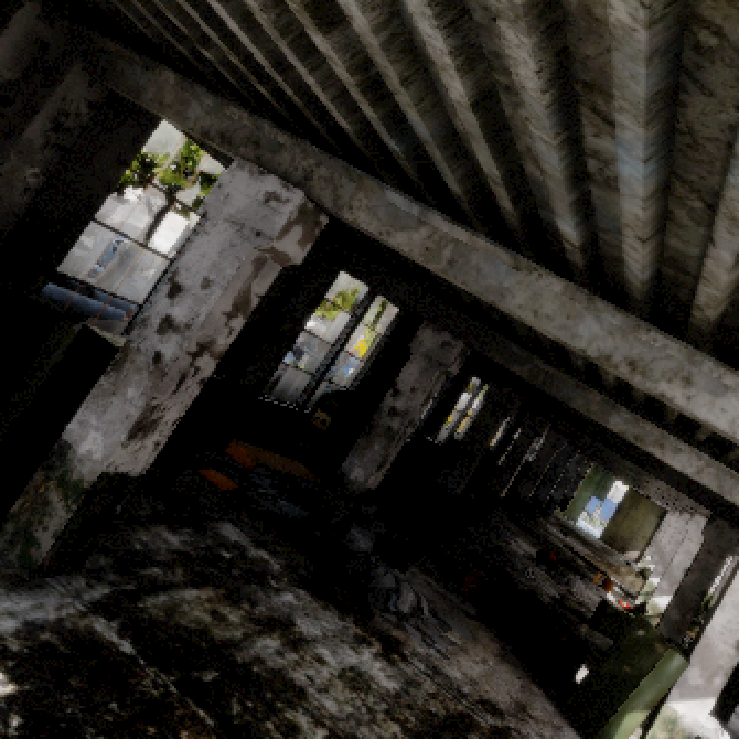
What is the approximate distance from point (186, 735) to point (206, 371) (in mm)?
2902

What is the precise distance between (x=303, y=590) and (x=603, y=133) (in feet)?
24.8

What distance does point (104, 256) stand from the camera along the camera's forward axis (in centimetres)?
2987

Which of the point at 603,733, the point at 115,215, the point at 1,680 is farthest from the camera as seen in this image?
the point at 115,215

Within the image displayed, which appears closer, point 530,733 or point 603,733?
point 530,733

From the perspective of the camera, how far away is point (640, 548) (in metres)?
43.2

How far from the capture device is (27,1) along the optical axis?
7124 mm

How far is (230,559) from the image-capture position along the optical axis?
9.17 m

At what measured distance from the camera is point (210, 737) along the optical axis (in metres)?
5.79

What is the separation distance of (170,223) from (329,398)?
93.0 feet

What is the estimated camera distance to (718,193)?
125 inches

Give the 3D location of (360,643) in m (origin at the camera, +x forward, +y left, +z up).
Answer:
(8.92, 0.02, -3.25)

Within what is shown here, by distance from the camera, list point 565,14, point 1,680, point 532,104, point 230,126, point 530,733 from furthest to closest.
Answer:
1. point 530,733
2. point 230,126
3. point 1,680
4. point 532,104
5. point 565,14

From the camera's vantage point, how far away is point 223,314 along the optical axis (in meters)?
6.55

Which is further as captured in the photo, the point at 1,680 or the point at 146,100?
the point at 146,100

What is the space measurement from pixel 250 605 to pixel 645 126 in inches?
276

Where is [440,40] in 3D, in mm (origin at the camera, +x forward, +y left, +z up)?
(3165, -339, 1539)

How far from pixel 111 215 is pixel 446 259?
115ft

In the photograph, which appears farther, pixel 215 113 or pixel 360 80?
pixel 215 113

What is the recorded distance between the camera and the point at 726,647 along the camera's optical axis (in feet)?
31.3

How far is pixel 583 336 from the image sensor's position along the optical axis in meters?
5.23

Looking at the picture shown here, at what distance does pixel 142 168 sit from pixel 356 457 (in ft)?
25.2

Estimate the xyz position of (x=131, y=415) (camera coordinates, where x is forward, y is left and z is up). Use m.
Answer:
(6.44, 1.95, -0.35)
